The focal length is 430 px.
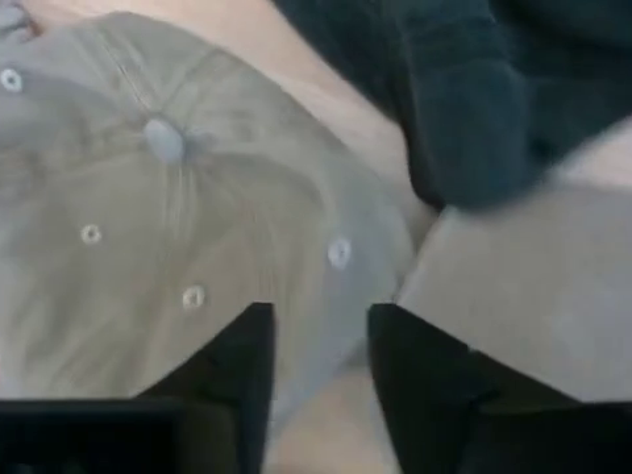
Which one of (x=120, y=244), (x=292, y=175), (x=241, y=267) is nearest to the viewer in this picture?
(x=292, y=175)

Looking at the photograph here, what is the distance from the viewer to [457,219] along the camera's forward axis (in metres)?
0.159

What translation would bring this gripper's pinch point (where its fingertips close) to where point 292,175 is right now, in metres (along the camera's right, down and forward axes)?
(-0.009, -0.039, 0.030)

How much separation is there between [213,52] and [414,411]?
13.7cm

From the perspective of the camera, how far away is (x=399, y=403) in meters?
0.086

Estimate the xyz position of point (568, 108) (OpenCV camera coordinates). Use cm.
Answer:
(9.0, -4.6, 16.1)

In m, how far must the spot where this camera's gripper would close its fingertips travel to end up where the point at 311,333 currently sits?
0.035

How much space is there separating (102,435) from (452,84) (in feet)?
0.477

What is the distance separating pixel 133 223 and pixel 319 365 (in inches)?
4.03

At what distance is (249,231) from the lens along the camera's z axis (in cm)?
15.9

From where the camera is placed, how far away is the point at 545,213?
16.0 cm

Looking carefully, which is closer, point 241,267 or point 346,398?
point 241,267

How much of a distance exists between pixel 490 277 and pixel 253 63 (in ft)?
0.462

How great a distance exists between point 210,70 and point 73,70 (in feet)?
0.172

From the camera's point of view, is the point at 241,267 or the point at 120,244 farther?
the point at 120,244

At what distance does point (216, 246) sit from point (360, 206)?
6.2cm

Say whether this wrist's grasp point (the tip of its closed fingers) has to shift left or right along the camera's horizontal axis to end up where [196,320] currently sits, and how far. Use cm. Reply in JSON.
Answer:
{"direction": "left", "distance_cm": 4.7}

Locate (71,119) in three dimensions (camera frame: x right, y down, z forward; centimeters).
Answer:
(-9.9, -4.8, 16.4)

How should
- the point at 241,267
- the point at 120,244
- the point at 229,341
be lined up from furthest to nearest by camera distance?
the point at 120,244 → the point at 241,267 → the point at 229,341

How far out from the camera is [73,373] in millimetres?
157

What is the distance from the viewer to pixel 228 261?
0.165 meters

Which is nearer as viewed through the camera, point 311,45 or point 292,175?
point 292,175

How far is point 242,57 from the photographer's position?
20.3 centimetres

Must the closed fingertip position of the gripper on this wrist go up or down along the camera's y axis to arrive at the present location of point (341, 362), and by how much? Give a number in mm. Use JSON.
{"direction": "down", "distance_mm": 24}

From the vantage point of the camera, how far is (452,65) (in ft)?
0.475

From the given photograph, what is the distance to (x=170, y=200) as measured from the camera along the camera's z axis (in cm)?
17.7

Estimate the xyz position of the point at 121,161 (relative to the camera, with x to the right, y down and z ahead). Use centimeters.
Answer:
(-8.1, -3.2, 17.3)
